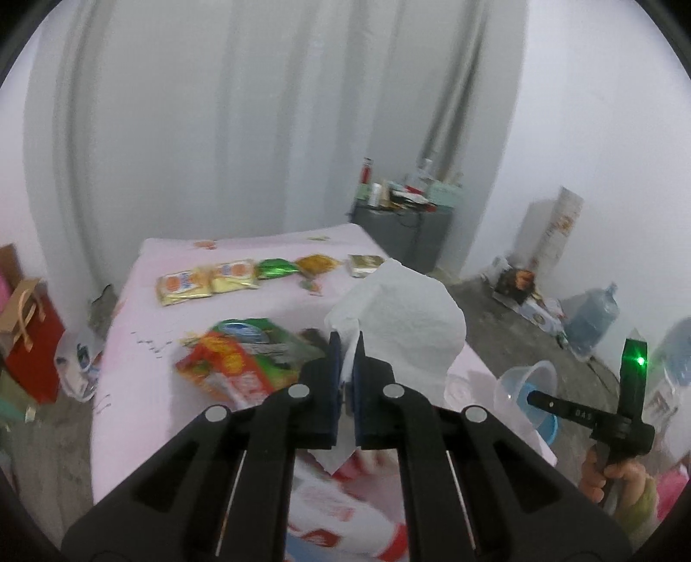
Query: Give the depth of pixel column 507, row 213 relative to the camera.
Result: About 4.6 ft
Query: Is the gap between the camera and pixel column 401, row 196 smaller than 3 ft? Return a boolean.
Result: False
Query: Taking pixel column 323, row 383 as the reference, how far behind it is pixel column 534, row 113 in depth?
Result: About 3.0 ft
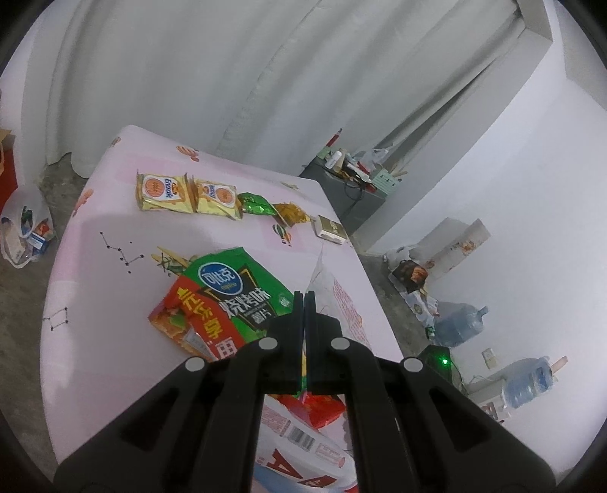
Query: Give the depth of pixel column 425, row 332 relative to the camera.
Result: About 4.8 ft
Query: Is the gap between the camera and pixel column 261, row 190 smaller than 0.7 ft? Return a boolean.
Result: False
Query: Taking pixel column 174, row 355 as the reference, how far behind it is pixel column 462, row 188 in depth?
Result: About 3.9 ft
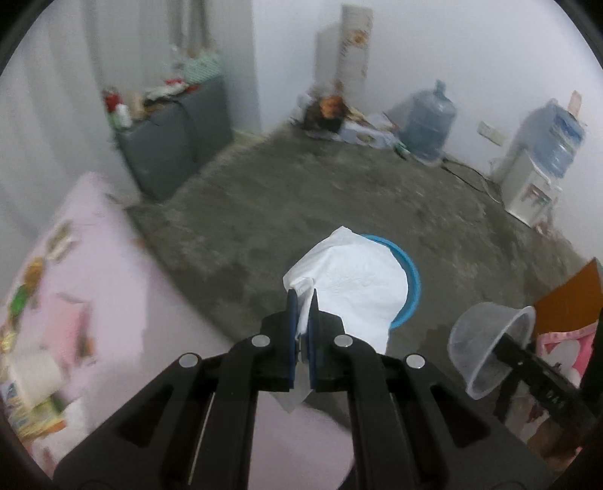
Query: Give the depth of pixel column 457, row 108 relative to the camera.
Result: About 3.1 ft
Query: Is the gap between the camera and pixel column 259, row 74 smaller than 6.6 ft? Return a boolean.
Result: True
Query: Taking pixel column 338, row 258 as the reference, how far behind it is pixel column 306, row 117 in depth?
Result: About 3.2 ft
